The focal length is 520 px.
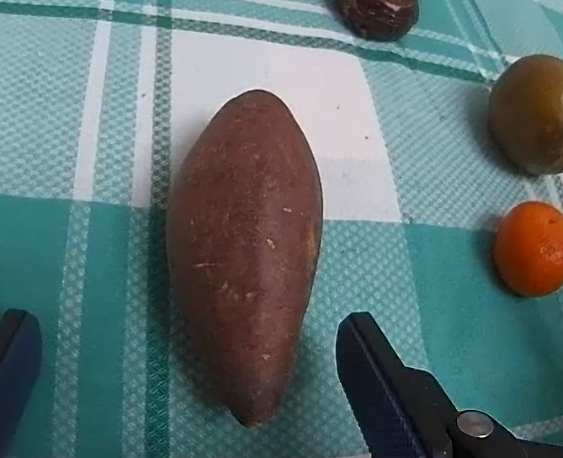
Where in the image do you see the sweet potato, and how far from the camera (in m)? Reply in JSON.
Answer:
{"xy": [245, 248], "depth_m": 0.114}

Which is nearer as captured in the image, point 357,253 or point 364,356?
point 364,356

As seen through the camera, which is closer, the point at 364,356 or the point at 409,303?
the point at 364,356

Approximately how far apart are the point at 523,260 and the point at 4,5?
20.6 centimetres

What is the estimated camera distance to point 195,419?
12.3 cm

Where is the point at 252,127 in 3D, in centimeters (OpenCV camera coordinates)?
(-0.7, -2.5, 12.9)

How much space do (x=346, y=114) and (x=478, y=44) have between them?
112mm

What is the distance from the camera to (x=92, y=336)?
0.404ft

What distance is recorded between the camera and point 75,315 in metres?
0.12

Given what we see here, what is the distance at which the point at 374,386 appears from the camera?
0.10 m

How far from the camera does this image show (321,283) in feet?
0.50

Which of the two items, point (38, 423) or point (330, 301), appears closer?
point (38, 423)

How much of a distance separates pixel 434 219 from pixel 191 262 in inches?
3.80

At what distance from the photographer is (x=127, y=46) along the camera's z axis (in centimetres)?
16.9

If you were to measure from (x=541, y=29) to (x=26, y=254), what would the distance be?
1.027ft

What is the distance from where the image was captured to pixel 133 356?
125 millimetres

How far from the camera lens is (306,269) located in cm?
12.2

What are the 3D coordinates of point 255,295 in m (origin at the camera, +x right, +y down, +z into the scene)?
(-0.005, 0.014, 0.112)
